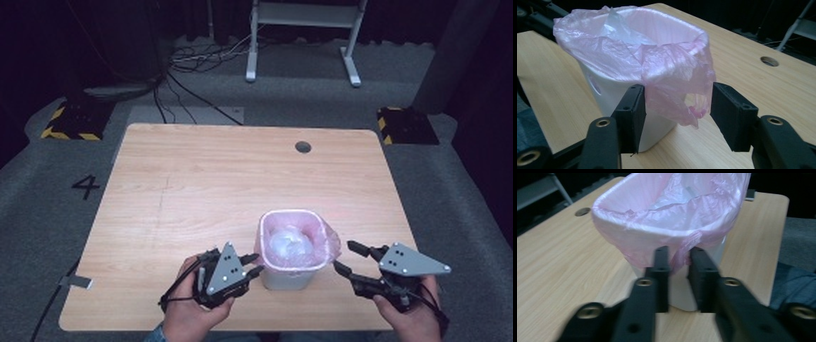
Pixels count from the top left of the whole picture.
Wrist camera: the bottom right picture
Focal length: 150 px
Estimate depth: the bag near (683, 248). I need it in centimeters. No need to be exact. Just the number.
9

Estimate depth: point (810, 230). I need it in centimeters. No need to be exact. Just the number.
111

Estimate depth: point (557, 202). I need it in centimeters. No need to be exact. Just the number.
194

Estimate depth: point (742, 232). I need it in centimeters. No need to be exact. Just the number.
32

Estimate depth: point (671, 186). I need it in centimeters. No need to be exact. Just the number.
19

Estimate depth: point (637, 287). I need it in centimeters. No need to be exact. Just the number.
7

